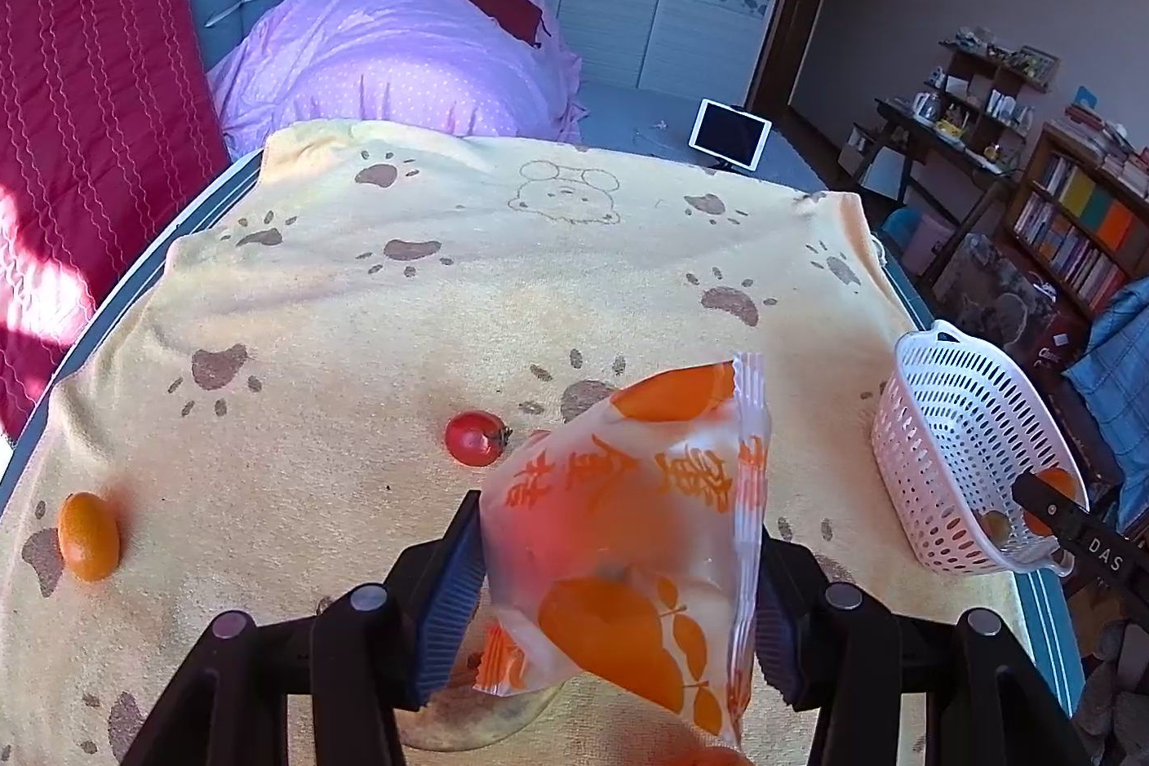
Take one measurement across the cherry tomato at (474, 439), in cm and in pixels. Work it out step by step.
Actual span ≈ 2.8 cm
Endpoints: (468, 466), (482, 411)
Span in the image = sqrt((482 - 468)^2 + (466 - 411)^2) = 57 px
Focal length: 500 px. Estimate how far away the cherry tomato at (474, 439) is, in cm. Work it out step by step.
Distance = focal length * actual span / span in the image = 500 * 2.8 / 57 = 24.6 cm
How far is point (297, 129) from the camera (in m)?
0.396
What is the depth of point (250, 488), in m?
0.202
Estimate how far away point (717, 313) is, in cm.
36.0
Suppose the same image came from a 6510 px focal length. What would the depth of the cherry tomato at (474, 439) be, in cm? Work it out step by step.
Distance = focal length * actual span / span in the image = 6510 * 2.8 / 57 = 319.8 cm
